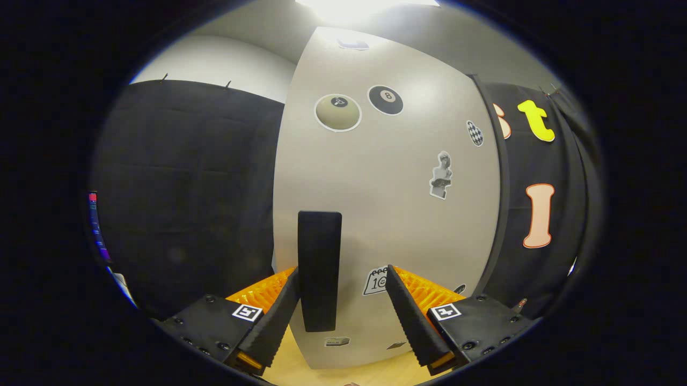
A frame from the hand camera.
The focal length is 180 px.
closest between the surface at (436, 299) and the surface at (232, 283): the surface at (436, 299)
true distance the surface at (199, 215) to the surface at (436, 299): 97.4 cm
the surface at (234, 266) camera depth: 74.9 cm
